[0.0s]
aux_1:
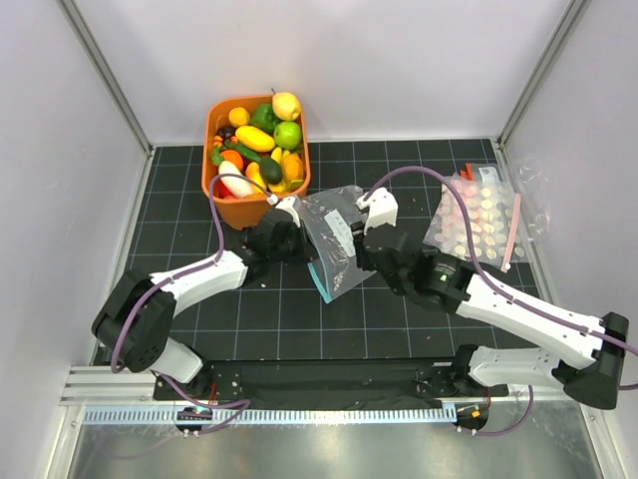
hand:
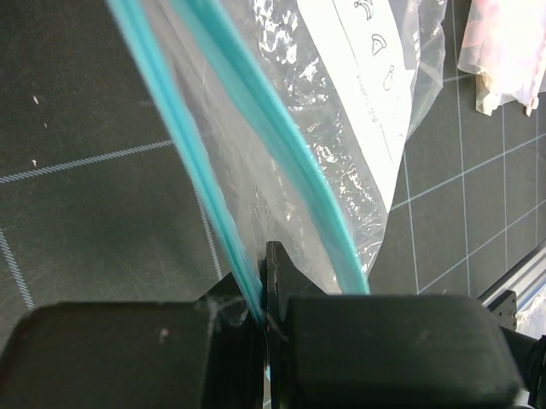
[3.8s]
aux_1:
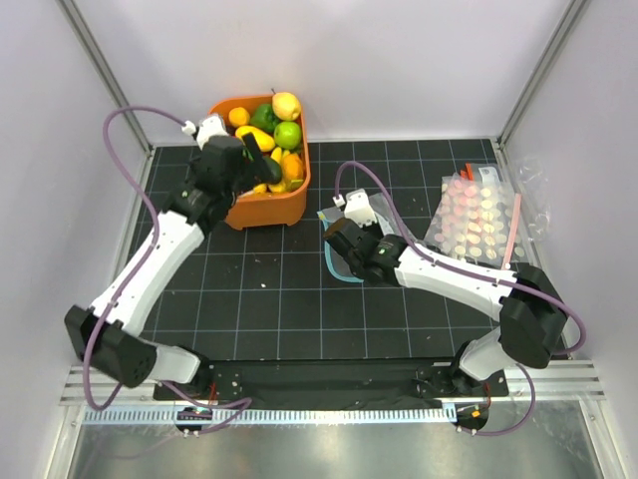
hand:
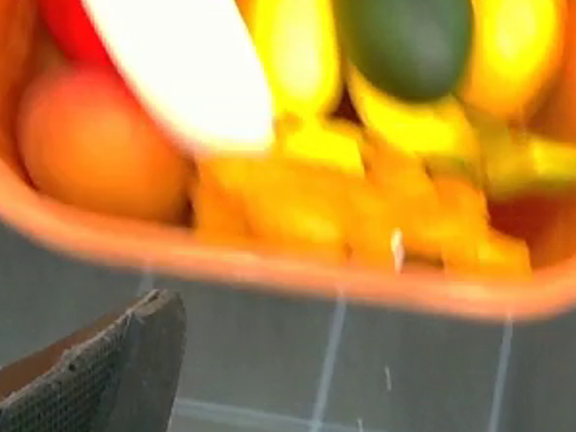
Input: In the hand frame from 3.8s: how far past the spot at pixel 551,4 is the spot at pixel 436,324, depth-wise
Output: 3.4 inches
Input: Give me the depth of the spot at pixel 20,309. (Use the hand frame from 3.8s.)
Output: 15.7 inches
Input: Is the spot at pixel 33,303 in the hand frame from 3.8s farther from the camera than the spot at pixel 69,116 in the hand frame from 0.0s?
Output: yes
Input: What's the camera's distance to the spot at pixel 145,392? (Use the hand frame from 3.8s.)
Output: 5.3 inches
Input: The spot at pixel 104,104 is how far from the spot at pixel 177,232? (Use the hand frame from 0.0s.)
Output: 3.3 inches
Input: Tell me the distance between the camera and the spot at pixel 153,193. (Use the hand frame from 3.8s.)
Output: 13.3 inches
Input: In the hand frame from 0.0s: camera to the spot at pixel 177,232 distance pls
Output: 8.4 inches
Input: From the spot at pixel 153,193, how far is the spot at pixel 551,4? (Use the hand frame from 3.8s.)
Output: 8.0 inches
